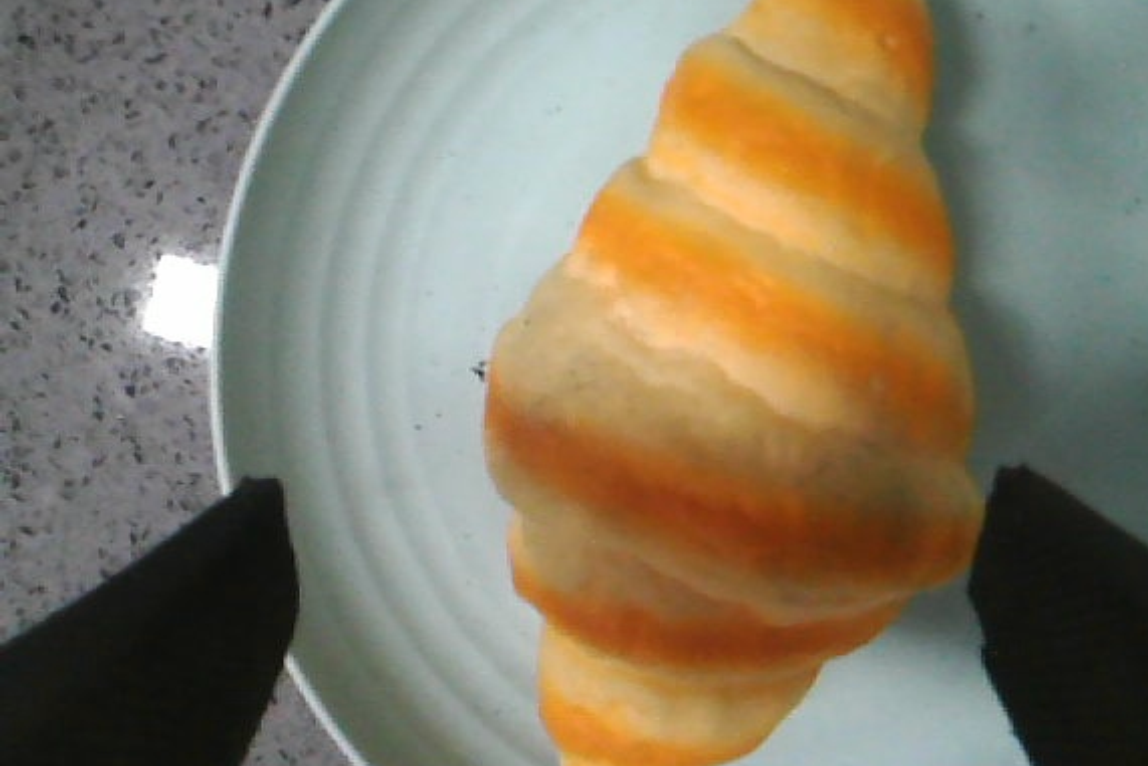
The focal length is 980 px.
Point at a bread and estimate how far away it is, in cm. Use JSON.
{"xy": [730, 397], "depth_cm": 14.0}
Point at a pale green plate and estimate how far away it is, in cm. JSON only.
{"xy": [485, 69], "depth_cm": 18.8}
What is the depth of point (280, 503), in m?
0.109
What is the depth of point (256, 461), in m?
0.182
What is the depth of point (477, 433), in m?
0.190
